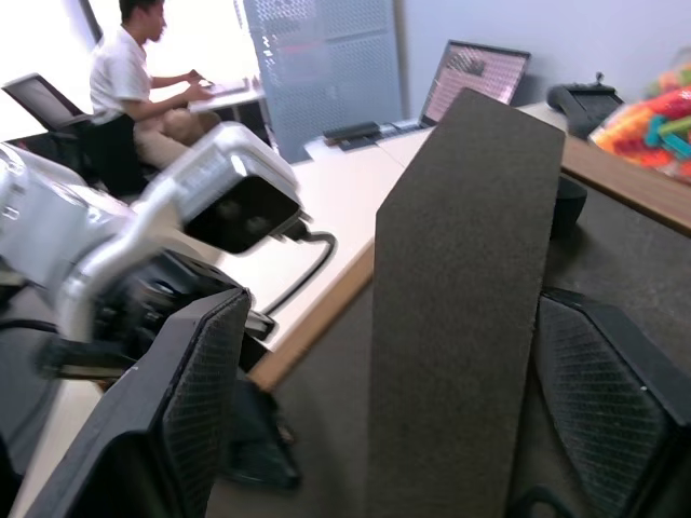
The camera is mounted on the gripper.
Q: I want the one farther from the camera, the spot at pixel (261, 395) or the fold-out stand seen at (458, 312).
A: the spot at pixel (261, 395)
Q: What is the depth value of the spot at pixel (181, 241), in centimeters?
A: 17.7 centimeters
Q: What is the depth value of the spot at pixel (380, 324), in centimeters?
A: 9.3 centimeters
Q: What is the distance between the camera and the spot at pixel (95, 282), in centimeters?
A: 16.7 centimeters
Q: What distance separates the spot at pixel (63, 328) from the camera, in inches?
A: 6.6 inches
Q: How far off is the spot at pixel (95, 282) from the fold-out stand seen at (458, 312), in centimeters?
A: 14.4 centimeters
